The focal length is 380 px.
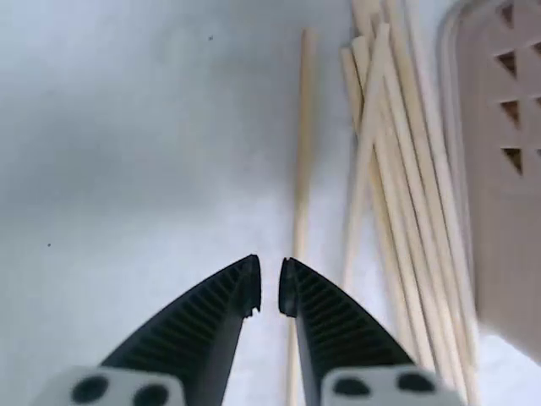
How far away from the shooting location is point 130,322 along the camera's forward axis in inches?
6.01

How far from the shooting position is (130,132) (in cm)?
14.2

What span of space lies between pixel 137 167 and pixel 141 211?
17mm

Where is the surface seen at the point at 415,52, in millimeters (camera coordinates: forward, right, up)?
(156, 56, 61)

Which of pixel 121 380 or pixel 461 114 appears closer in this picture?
pixel 121 380

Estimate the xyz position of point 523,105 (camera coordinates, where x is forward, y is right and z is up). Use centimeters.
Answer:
(12.8, 8.2, 3.3)

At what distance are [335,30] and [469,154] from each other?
7.6 cm

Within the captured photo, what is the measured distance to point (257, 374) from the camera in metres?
0.165

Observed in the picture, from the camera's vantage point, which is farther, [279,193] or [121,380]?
[279,193]

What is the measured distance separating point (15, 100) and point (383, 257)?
154 millimetres

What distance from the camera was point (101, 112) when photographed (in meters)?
0.139

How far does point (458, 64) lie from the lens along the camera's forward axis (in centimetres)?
15.7

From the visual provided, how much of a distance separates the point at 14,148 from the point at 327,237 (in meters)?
0.122

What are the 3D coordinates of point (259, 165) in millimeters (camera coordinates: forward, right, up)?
(152, -8, 15)

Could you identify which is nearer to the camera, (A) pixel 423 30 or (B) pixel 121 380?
(B) pixel 121 380

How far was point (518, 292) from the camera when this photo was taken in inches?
5.76

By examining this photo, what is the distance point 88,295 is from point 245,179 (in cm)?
7.5

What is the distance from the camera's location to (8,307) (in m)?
0.144

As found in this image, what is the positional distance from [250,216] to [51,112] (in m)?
0.081

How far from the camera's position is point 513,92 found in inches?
5.17

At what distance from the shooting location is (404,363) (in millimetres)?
83
